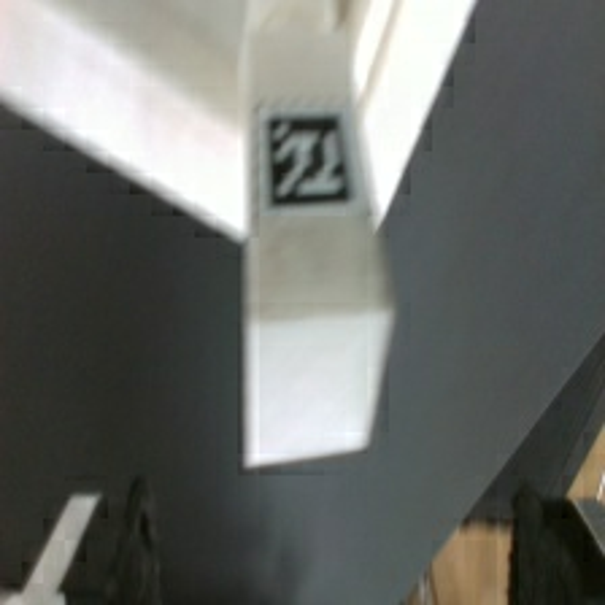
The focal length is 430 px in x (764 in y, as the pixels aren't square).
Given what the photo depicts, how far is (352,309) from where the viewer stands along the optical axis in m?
0.09

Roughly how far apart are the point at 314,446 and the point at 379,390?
152 millimetres

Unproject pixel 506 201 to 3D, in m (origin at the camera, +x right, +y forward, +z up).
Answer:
(0.095, 0.203, 0.026)

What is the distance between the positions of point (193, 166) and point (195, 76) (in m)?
0.02

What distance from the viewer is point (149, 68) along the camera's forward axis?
0.15m

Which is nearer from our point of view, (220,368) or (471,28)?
(471,28)

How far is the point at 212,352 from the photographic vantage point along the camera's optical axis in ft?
0.79

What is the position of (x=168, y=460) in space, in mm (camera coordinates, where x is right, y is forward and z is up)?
(-89, 277, -59)

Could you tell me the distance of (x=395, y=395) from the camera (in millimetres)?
255

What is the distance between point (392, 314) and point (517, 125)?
0.08 m

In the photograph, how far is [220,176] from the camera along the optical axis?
0.535ft

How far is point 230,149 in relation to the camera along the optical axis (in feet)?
0.52

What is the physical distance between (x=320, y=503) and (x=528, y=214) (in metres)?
0.17

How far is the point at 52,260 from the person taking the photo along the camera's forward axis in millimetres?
215

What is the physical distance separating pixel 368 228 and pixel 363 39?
0.06 metres

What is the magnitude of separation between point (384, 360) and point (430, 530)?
111mm

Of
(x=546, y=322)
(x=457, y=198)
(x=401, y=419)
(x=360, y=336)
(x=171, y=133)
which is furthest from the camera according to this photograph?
(x=401, y=419)

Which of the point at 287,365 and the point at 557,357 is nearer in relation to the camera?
the point at 287,365

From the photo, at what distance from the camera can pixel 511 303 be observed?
0.751 feet

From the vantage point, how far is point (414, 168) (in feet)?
0.64

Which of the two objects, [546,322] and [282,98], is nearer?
[282,98]

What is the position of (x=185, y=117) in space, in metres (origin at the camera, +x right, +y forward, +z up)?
(-0.044, 0.155, 0.037)

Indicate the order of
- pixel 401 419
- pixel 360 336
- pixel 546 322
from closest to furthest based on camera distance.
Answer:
pixel 360 336 → pixel 546 322 → pixel 401 419
